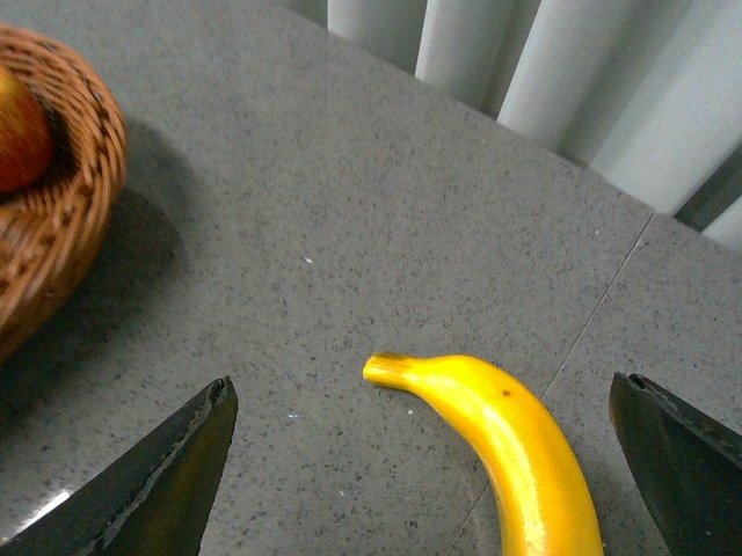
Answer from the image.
how far till the fingertips are even with the apple
Answer: 17.3 centimeters
Measure the sideways offset of the banana from the jaws.
Answer: 6.0 centimeters to the right
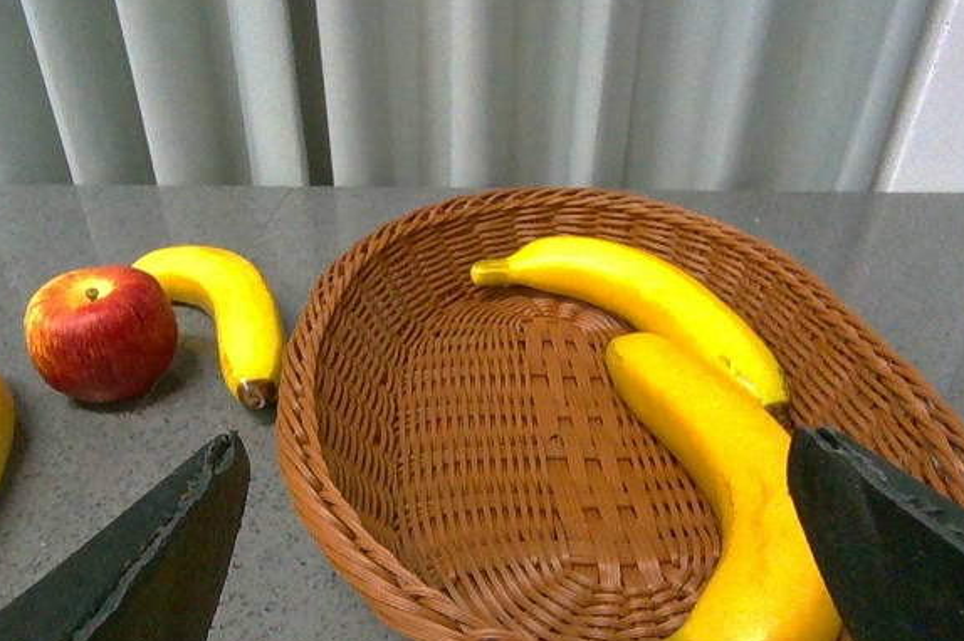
how far till the fingertips are even with the apple
Answer: 20.1 centimeters
Measure the sideways offset of the apple from the jaws.
Answer: 17.8 centimeters to the left
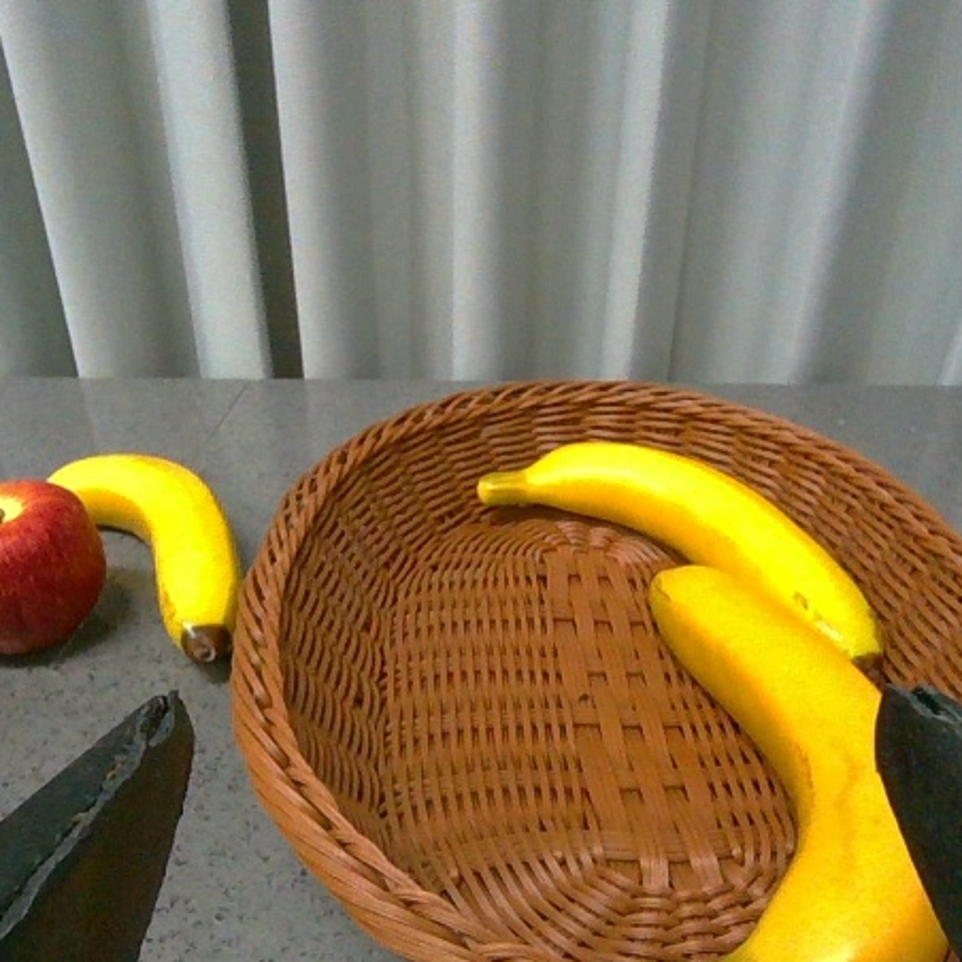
how far till the fingertips are even with the apple
Answer: 20.0 centimeters
Measure the sideways offset of the apple from the jaws.
Answer: 17.7 centimeters to the left
